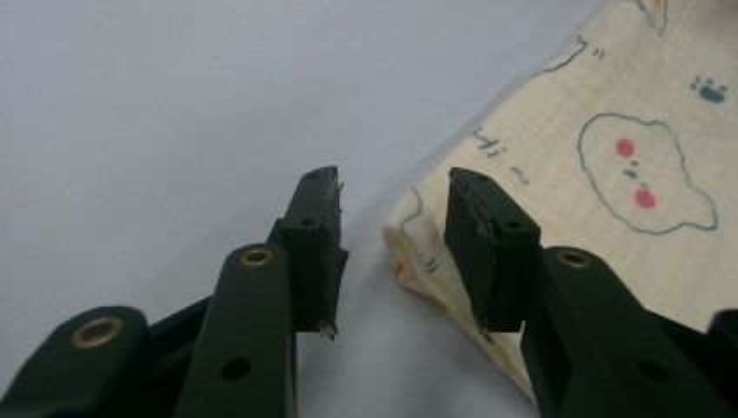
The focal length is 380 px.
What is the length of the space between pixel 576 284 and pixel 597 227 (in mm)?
71

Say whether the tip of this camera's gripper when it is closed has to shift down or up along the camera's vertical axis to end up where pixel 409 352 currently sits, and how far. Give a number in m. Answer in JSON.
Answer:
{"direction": "down", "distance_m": 0.042}

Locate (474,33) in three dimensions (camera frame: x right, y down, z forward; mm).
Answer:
(54, -89, 191)

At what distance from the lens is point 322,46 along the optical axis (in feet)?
0.570

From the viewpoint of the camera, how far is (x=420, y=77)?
172 mm

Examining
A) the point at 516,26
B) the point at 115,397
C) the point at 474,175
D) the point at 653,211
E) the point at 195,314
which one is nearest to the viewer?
the point at 115,397

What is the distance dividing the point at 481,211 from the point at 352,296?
0.180 feet

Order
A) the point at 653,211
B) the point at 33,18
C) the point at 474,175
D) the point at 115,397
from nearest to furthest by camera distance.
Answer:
the point at 115,397 < the point at 474,175 < the point at 653,211 < the point at 33,18

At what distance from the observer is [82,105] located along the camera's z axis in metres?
0.142

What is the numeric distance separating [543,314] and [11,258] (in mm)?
147

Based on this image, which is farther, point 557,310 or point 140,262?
point 140,262

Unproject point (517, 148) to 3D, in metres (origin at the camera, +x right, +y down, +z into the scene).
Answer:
(0.053, -0.021, 0.134)

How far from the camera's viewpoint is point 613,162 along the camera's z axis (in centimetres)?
14.3

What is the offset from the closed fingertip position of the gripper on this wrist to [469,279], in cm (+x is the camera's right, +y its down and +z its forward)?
(1.4, 1.5, -2.1)

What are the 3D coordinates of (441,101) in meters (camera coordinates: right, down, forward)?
(0.032, -0.047, 0.166)

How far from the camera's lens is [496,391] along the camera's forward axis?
0.369ft

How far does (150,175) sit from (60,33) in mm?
85

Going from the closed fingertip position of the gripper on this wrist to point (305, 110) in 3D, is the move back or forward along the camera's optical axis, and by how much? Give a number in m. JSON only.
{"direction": "forward", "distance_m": 0.043}

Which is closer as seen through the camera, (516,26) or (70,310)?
(70,310)

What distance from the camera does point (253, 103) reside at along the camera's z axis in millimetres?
153

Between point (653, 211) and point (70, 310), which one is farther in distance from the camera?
point (653, 211)

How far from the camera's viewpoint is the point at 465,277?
9.3cm

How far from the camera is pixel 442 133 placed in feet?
0.518

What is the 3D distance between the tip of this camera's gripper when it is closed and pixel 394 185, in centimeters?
3.3

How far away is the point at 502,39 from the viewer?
7.56 inches

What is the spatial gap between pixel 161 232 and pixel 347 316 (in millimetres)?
67
